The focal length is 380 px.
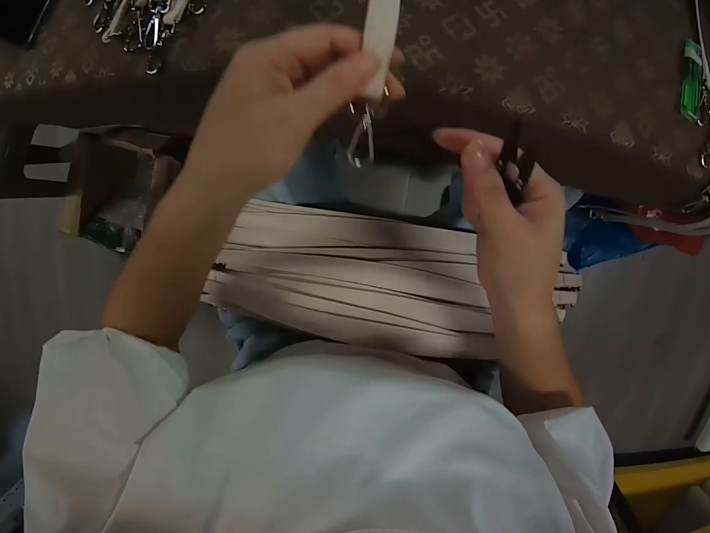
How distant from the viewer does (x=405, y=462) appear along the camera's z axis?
0.21m

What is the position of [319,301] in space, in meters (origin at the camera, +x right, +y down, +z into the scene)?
(-0.035, 0.034, 0.369)

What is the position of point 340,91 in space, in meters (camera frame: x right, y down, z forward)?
(-0.006, -0.084, 0.168)

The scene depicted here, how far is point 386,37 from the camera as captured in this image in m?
0.17

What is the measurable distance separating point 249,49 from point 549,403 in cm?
32.6

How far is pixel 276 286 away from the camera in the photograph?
38.1 centimetres

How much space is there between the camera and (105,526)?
128mm

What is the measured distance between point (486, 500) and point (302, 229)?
1.033ft

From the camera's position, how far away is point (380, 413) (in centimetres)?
22.8

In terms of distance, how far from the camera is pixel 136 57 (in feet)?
0.76

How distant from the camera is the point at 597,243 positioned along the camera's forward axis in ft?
2.93

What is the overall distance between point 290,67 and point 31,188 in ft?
3.14

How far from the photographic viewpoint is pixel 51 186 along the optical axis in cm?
76.0

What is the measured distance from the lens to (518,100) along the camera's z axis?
226mm

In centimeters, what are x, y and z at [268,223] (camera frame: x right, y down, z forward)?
(-9.5, -4.7, 41.1)
